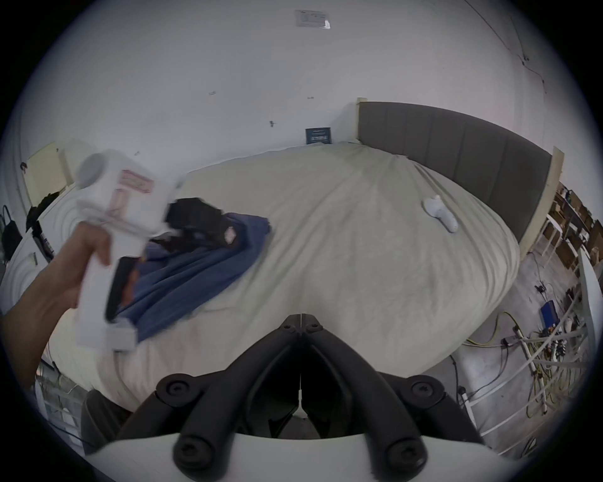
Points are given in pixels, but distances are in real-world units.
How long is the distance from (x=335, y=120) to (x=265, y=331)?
51.12 inches

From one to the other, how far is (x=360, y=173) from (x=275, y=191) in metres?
0.313

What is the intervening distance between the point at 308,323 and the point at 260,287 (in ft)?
0.672

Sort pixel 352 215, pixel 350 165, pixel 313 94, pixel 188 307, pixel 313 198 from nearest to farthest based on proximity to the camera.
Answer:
pixel 188 307
pixel 352 215
pixel 313 198
pixel 350 165
pixel 313 94

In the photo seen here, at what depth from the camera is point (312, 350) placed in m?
0.075

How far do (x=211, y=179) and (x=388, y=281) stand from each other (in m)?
0.780

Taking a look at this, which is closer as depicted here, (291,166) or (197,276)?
(197,276)

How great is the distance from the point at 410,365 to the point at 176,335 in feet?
1.146

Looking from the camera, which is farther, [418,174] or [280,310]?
[418,174]

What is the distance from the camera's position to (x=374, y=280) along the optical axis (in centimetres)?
27.9

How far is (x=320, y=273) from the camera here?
29.9 cm

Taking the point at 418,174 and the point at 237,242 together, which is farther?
the point at 418,174

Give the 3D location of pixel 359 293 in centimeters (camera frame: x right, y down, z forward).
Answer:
(9.2, 8.2, 26.5)

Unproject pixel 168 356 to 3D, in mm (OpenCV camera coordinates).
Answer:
(-206, 179, 186)

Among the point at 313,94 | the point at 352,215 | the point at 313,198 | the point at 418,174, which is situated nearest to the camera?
the point at 352,215

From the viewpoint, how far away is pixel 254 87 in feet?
2.605

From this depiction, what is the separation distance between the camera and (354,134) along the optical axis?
1.101m

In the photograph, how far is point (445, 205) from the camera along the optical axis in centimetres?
41.0

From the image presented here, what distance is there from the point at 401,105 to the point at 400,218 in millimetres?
669

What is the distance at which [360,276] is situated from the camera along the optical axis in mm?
288

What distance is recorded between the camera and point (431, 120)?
47.9 cm

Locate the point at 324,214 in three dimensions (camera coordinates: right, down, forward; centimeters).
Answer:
(5.6, -6.5, 42.4)

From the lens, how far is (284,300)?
264 millimetres
